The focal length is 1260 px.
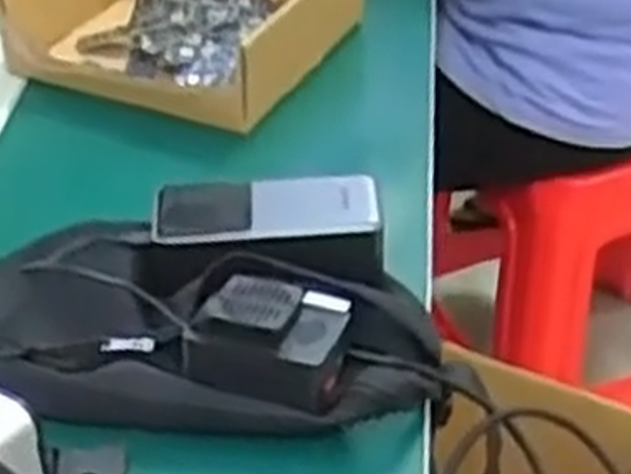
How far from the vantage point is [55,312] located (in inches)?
28.08

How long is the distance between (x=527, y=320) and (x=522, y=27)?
17.04 inches

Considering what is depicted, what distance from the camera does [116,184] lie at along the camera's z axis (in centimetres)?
94.7

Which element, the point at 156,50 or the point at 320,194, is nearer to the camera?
the point at 320,194

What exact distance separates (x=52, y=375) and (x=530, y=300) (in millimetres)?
979

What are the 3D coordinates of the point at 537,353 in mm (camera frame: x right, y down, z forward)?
(290, 152, 1632)

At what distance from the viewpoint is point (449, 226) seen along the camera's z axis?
1.85m

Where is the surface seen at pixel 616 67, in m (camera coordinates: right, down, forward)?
(0.314, -0.177, 1.302)

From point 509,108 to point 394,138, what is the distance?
0.31 meters

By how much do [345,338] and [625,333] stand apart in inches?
56.80

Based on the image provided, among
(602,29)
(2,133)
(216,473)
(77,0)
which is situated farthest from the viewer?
(602,29)

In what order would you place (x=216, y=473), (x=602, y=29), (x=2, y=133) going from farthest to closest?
(x=602, y=29) → (x=2, y=133) → (x=216, y=473)

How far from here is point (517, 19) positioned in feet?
4.25

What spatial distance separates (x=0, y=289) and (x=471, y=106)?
2.493 ft

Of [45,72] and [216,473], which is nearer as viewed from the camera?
[216,473]

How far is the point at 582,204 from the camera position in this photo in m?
1.42

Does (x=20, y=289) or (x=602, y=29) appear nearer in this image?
(x=20, y=289)

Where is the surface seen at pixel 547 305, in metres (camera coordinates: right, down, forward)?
(0.290, 0.086, 1.564)

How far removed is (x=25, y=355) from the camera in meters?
0.69

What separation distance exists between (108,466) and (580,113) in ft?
2.72

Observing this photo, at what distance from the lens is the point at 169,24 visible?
1.05 m

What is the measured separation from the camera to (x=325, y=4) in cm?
102.6

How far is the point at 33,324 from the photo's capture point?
71.3 cm
